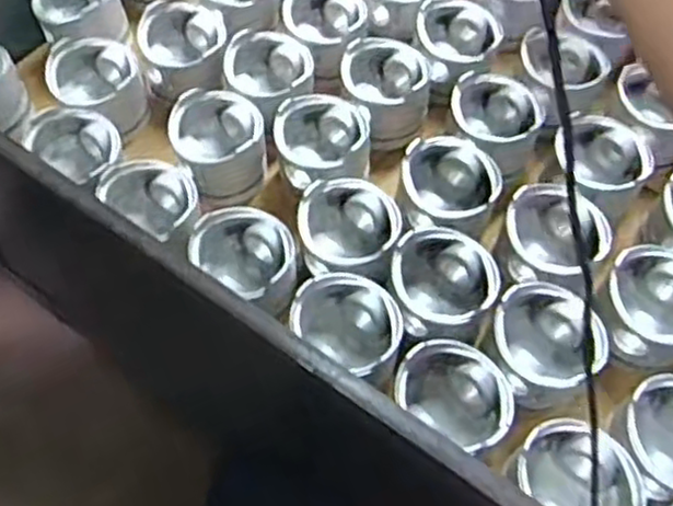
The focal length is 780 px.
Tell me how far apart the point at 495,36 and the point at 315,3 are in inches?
9.24

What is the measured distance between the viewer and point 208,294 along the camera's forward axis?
64.0cm

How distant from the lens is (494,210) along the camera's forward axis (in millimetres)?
815

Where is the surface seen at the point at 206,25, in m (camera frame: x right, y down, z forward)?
(-0.161, -0.281, 0.941)

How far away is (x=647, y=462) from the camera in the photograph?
0.692 meters

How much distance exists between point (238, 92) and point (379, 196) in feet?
0.707

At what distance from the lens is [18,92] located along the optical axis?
89.8 cm

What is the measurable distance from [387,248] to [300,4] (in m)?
0.395

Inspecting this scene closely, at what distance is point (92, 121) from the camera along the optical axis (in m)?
0.845

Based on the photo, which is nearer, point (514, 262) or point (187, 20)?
point (514, 262)

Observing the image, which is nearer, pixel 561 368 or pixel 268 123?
pixel 561 368

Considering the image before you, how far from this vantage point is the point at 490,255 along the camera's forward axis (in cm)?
78.6

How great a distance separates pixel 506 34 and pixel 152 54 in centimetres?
44.3

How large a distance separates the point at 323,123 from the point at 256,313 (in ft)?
1.147

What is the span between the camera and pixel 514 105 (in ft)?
2.974

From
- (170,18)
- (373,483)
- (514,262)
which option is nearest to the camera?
(373,483)

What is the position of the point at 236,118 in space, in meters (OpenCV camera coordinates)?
(-0.113, -0.153, 0.875)

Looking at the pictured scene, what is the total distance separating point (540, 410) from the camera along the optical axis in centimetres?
74.1

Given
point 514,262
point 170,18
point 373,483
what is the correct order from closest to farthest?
point 373,483 < point 514,262 < point 170,18

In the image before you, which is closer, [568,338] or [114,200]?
[568,338]

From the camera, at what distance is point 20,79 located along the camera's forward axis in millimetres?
917

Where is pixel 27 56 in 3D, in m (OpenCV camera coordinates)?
(-0.383, -0.244, 0.940)

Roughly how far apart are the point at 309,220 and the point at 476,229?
7.00 inches
